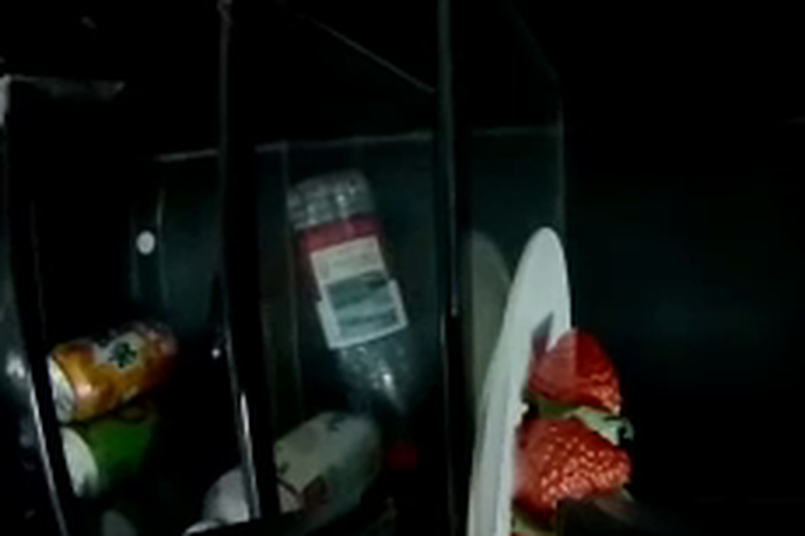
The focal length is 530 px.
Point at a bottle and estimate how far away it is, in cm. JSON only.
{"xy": [337, 211], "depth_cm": 38.0}
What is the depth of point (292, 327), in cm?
39.1
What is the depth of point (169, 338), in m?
0.441
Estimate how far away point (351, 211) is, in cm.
38.2
